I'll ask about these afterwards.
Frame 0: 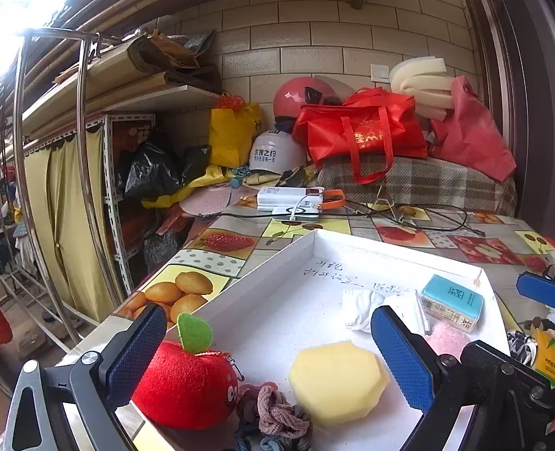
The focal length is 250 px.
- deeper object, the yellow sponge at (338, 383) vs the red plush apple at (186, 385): The yellow sponge
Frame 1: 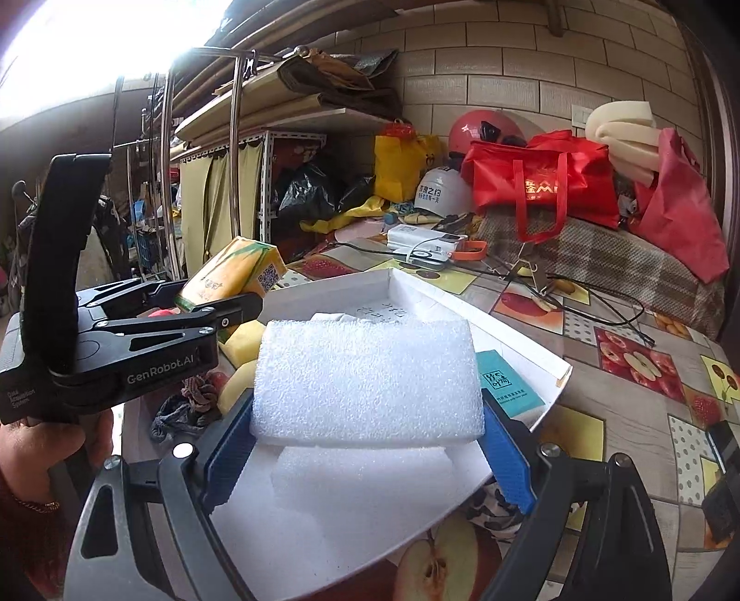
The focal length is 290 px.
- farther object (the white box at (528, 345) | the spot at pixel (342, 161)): The spot at pixel (342, 161)
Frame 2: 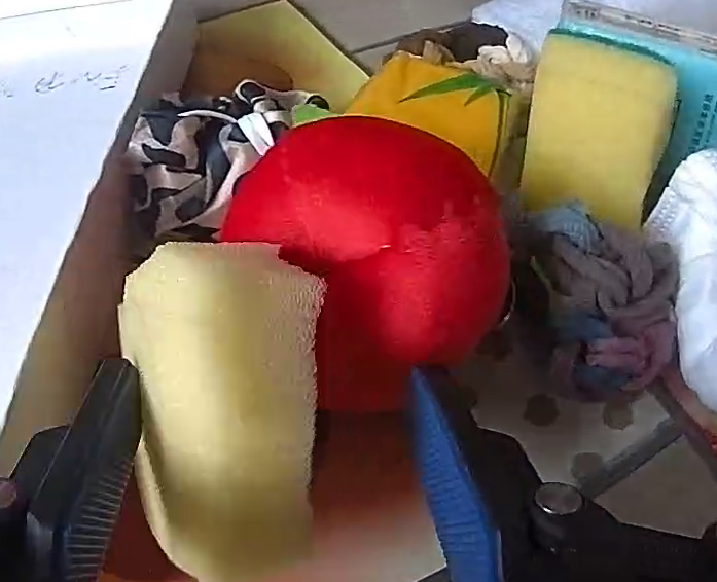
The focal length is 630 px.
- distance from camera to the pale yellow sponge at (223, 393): 100mm
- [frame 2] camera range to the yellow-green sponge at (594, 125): 171mm
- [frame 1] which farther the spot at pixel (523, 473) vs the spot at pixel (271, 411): The spot at pixel (271, 411)
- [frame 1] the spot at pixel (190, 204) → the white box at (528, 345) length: 1744mm
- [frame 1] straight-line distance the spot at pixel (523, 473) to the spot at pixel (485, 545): 100mm
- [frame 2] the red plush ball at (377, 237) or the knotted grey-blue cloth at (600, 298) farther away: The knotted grey-blue cloth
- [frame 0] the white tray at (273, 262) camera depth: 265mm
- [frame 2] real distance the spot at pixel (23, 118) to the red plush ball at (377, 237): 209mm
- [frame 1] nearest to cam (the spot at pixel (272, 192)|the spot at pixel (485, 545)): The spot at pixel (485, 545)
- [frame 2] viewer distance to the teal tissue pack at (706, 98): 182mm
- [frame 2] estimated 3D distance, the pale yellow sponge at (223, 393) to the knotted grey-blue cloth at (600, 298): 91mm
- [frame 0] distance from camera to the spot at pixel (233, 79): 981mm
